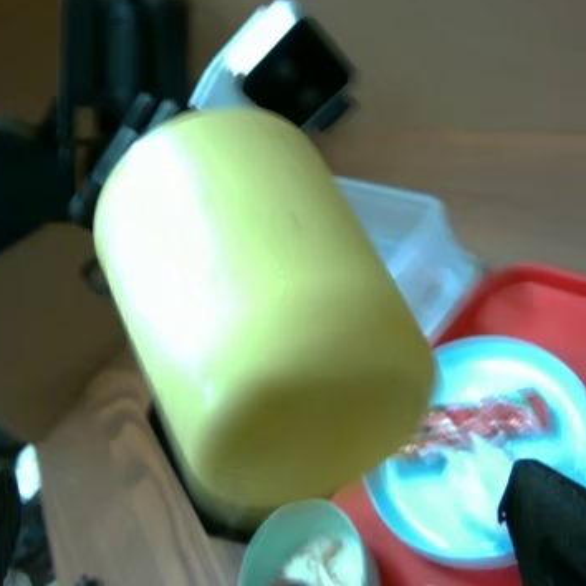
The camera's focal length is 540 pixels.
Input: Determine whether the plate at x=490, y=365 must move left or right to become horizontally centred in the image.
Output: Left.
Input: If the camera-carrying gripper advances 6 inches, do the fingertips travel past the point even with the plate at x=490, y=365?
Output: No.
